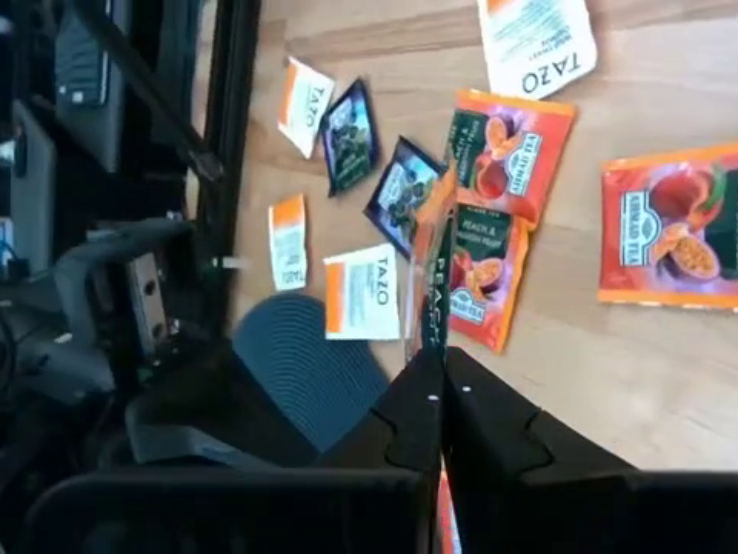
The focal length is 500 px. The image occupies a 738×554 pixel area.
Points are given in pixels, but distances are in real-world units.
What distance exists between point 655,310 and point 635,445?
62 millimetres

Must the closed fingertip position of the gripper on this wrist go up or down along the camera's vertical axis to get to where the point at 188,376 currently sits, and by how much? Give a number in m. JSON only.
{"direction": "down", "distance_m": 0.023}

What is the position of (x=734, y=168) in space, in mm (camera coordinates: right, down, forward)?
(140, -42, 181)

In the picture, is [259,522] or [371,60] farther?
[371,60]

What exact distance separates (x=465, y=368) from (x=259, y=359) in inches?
17.67

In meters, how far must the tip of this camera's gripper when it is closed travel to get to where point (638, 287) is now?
0.146

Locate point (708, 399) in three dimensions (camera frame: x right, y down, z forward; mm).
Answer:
(137, 49, 192)

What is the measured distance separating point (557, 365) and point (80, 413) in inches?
8.58

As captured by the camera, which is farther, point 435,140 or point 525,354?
point 435,140

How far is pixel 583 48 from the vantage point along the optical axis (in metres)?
0.230

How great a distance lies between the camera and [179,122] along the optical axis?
51.3 cm

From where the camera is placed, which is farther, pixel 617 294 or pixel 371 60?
pixel 371 60

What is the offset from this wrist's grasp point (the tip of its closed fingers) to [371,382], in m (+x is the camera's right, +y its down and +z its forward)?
(-0.014, 0.058, 0.259)

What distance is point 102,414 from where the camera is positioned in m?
0.214

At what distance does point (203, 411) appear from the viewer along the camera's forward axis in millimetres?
209

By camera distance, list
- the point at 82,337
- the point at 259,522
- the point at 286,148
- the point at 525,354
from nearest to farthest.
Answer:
the point at 259,522 → the point at 82,337 → the point at 525,354 → the point at 286,148

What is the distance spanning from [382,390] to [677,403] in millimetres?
199

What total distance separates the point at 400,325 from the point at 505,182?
12.4 centimetres

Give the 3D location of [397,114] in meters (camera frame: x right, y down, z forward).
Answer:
(0.020, -0.113, 0.347)

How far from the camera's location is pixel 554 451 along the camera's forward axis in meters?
0.060

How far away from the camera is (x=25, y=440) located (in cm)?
19.5

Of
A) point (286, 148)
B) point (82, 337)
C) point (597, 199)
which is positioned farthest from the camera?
point (286, 148)

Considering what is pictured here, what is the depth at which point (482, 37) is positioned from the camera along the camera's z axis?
0.932ft

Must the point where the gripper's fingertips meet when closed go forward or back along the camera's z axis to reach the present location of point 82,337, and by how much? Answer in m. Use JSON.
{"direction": "forward", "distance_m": 0.076}

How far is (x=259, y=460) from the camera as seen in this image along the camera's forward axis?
0.651 ft

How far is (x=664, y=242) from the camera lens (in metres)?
0.201

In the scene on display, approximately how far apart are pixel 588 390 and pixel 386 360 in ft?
0.504
